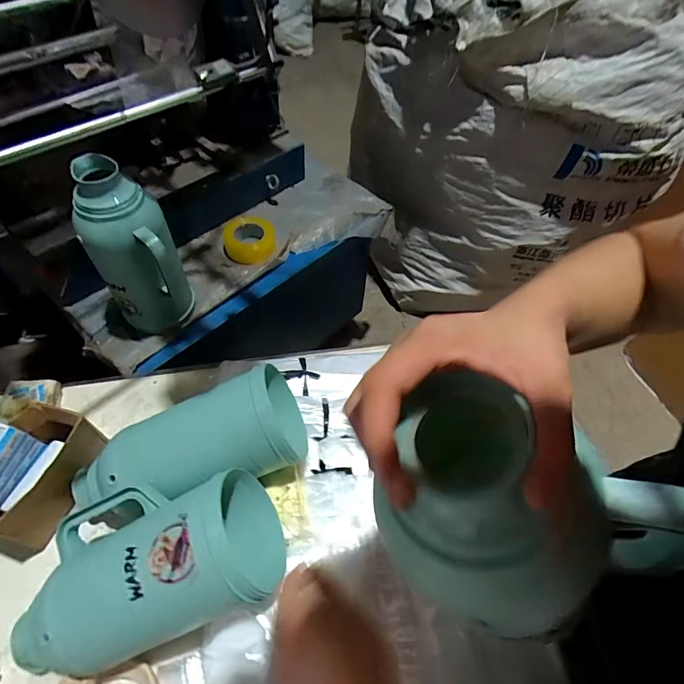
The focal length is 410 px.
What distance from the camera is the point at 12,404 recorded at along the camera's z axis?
0.742 meters

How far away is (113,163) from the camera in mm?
682

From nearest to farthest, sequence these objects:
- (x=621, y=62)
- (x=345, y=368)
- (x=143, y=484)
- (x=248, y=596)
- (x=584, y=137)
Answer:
(x=248, y=596), (x=143, y=484), (x=345, y=368), (x=621, y=62), (x=584, y=137)

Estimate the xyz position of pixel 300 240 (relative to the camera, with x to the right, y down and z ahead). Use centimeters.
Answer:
(-11.2, -27.2, 109.1)

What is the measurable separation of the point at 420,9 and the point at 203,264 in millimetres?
897

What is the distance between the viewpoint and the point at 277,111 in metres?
1.134

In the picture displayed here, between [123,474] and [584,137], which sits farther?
[584,137]

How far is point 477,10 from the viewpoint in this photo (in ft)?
3.258

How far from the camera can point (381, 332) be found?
173.0cm

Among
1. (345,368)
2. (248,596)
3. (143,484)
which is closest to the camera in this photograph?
(248,596)

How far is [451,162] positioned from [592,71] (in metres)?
0.389

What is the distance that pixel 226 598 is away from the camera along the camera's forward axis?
464 millimetres

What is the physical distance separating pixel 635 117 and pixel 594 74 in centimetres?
16.7

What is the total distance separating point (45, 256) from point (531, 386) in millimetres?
977

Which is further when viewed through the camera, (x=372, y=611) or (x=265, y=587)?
(x=372, y=611)

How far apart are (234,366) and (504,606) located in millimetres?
671

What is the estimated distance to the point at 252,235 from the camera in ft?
3.561

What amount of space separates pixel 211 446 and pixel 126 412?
0.303 meters

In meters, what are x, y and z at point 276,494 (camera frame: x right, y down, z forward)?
(-0.103, 0.237, 0.638)

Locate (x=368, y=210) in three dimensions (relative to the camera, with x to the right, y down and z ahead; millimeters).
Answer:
(76, -377, 1171)

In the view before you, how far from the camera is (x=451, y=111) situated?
3.809 feet

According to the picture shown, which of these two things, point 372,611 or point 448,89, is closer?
point 372,611

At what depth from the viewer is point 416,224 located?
150.8 cm
